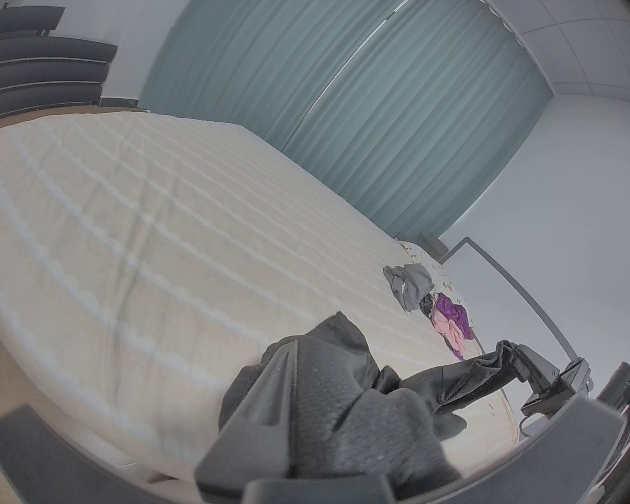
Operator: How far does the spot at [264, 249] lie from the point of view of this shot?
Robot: approximately 1.3 ft
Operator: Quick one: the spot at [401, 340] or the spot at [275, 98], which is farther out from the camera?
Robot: the spot at [275, 98]
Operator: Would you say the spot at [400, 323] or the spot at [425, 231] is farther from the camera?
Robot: the spot at [425, 231]
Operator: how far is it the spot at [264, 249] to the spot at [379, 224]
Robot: approximately 5.4 ft
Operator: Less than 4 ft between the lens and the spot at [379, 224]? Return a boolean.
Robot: false
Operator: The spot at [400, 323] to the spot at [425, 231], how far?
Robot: approximately 5.3 ft
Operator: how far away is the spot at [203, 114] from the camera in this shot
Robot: approximately 4.5 ft
